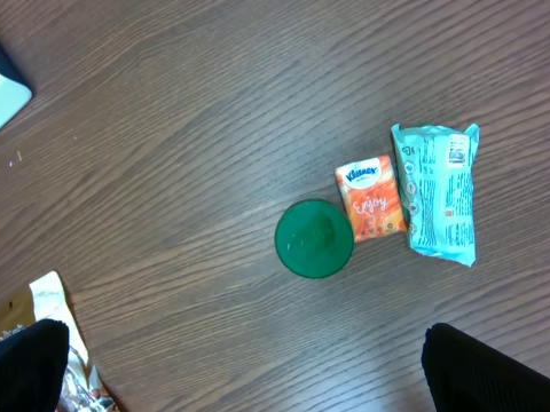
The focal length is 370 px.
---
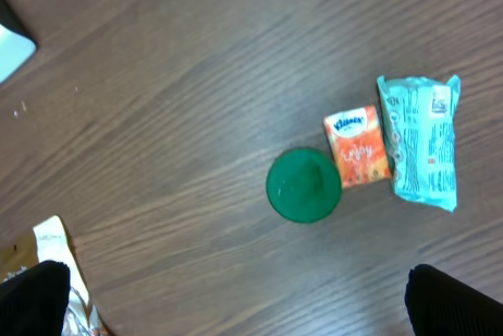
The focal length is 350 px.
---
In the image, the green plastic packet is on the right.
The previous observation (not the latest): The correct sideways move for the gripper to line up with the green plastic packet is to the right.
